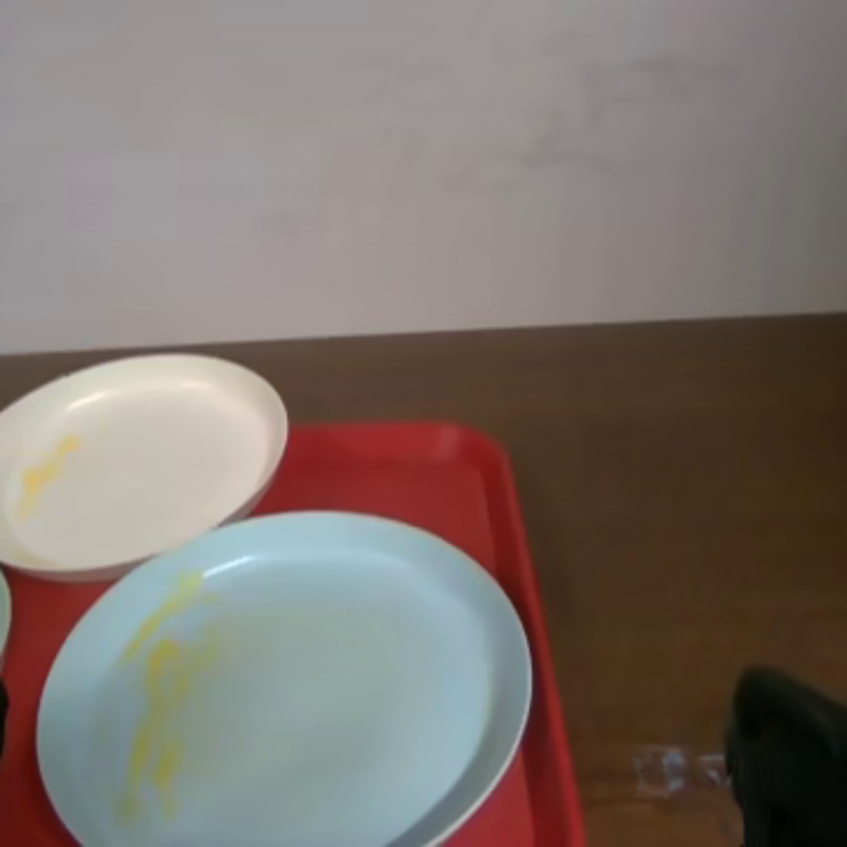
How far must the jaws travel forward to reach the level of the tray near (521,565), in cm? Number only. 21.8
Would you say the white plate near (118,462) is less than 71 centimeters from the gripper's fingertips? Return a boolean. True
Does the end effector need a leftward or rightward shift to align with the tray near (521,565)? right
